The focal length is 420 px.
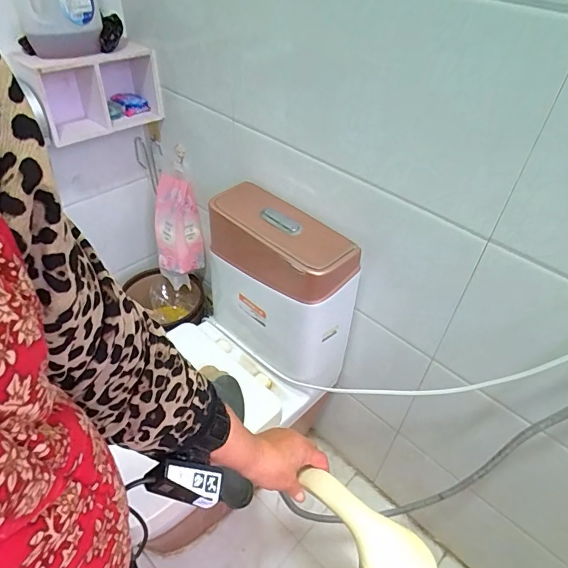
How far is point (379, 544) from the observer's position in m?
0.447

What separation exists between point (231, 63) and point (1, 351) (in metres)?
1.003

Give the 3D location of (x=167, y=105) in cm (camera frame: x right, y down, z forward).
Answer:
(-30.8, -47.3, 112.5)

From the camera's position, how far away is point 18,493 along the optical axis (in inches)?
5.42

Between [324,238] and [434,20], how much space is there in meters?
0.410

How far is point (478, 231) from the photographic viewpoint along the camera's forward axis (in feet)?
2.219

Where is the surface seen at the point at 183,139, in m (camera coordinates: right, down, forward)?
(-0.272, -0.391, 1.145)

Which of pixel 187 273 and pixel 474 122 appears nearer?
pixel 474 122

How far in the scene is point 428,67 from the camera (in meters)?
0.637

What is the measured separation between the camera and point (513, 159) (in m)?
0.598

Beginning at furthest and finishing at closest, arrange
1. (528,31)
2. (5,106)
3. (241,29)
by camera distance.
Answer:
(241,29) → (528,31) → (5,106)

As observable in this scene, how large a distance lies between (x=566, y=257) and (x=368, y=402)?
64.1 cm

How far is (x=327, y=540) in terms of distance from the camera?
1154mm

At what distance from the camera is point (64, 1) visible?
89.5 centimetres

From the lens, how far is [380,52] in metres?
0.674

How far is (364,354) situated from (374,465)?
37.5 centimetres

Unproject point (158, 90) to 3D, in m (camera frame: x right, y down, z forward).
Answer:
(-0.330, -0.509, 1.116)

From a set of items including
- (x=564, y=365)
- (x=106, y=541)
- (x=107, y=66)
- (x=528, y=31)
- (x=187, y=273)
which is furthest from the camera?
(x=187, y=273)

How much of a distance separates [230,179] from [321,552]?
3.329 ft

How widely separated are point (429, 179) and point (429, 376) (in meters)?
0.418

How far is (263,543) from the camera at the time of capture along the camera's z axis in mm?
1144

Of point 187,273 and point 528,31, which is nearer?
point 528,31

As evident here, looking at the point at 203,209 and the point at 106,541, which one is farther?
the point at 203,209
